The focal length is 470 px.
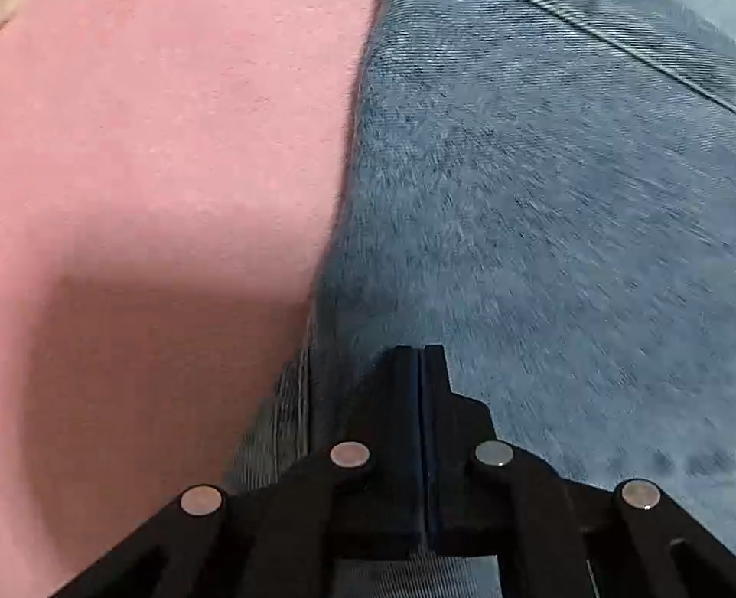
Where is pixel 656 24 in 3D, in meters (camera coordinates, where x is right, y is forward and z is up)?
(0.106, 0.129, 0.098)

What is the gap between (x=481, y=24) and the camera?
0.427 ft

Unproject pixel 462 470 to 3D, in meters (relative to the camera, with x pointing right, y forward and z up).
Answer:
(0.015, 0.075, -0.029)

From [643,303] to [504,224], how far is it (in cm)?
5.1

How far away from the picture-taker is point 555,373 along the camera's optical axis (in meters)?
0.12

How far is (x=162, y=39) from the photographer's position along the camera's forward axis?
123 millimetres

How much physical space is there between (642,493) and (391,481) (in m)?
0.04

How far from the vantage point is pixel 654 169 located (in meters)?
0.13

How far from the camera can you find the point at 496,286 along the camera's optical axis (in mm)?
125

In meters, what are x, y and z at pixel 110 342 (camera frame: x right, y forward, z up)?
(-0.074, 0.123, -0.014)

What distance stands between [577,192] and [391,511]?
10.5cm

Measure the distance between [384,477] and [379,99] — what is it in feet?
0.34

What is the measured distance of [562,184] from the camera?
128 millimetres

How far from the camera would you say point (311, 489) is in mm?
69

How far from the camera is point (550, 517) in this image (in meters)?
0.06

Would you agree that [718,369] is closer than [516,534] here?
No

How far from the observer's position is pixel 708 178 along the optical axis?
0.13 meters

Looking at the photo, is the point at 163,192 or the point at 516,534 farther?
the point at 163,192

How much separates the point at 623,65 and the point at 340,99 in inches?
3.90

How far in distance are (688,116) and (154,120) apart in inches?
7.05

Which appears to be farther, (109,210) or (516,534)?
(109,210)
